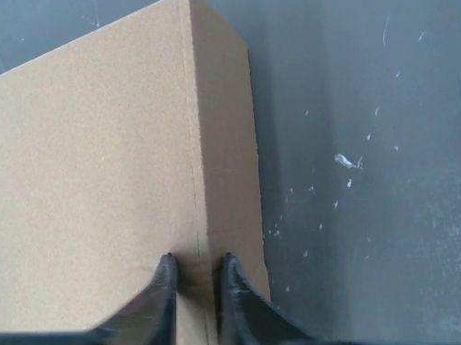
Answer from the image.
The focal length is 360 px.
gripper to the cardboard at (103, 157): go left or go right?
left
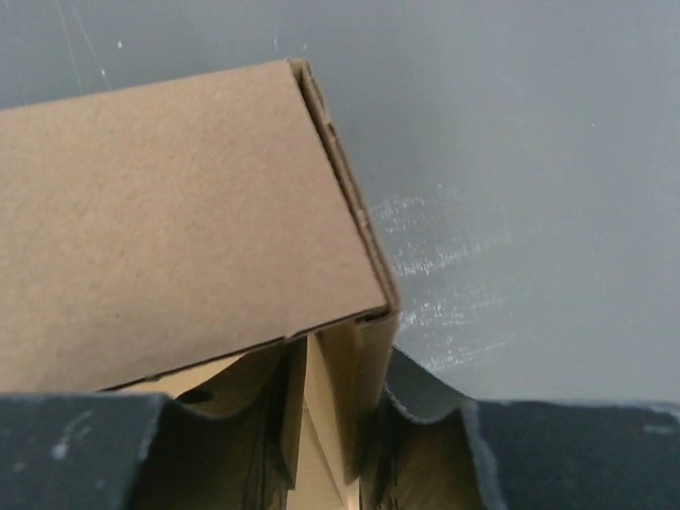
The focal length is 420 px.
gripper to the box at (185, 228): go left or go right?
left
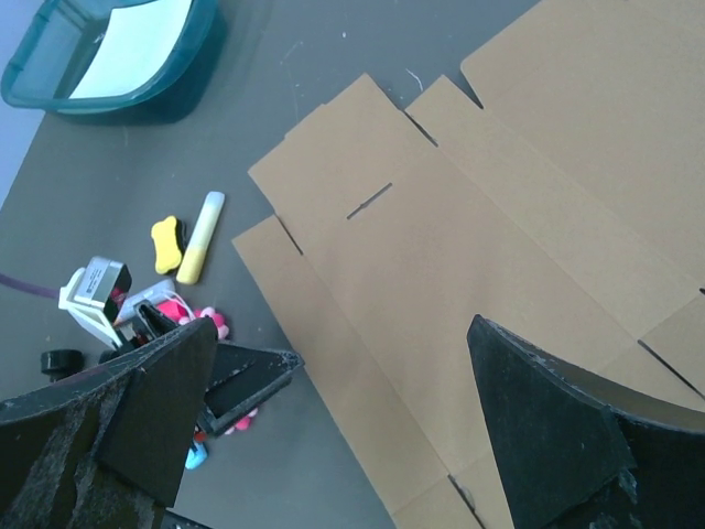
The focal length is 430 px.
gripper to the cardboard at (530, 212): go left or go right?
right
